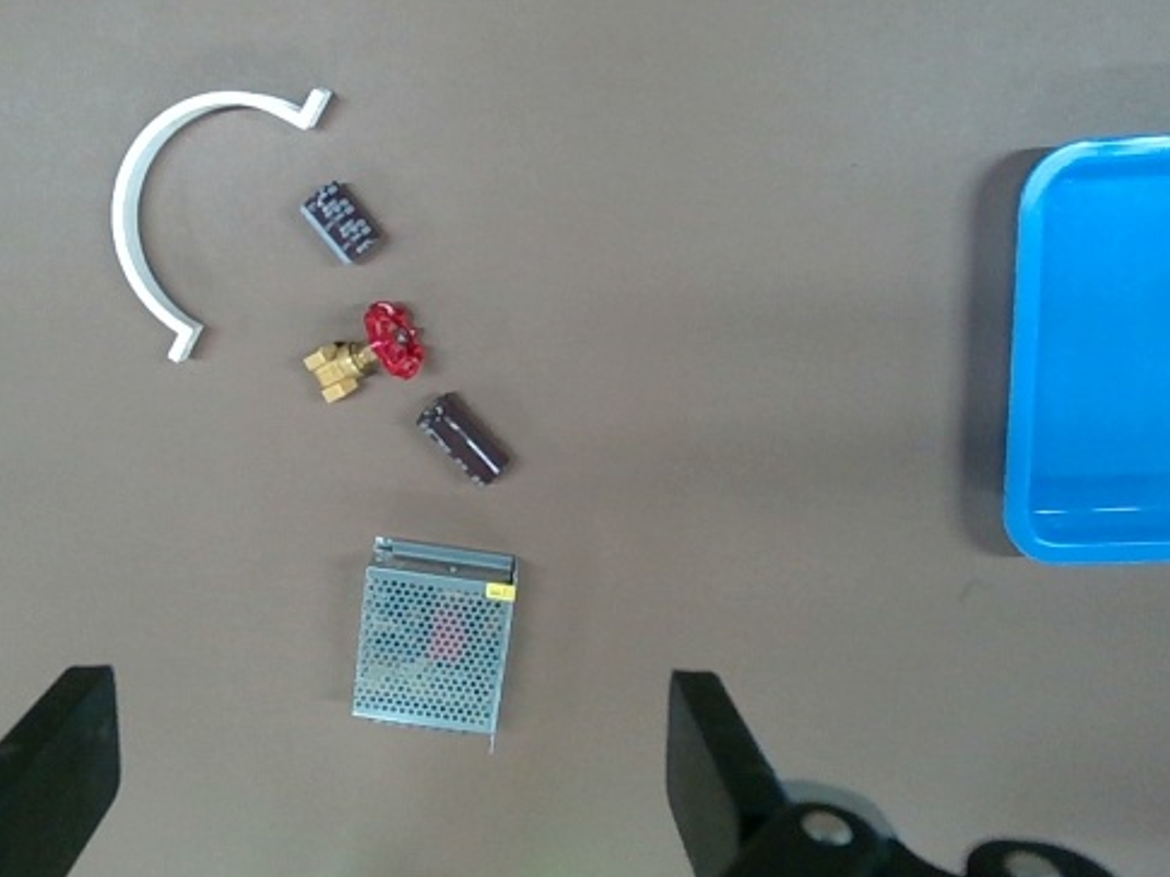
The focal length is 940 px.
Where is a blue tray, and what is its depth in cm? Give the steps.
Pixel: (1111, 360)
Opposite edges: (1108, 140), (1108, 562)
Size in the image = 562 − 140 = 422 px
Actual size ≈ 26.1 cm
Depth = focal length × actual size / size in the image = 940 × 26.1 / 422 = 58.1 cm
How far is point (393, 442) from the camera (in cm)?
63.4
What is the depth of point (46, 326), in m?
0.634
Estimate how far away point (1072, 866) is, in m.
0.096
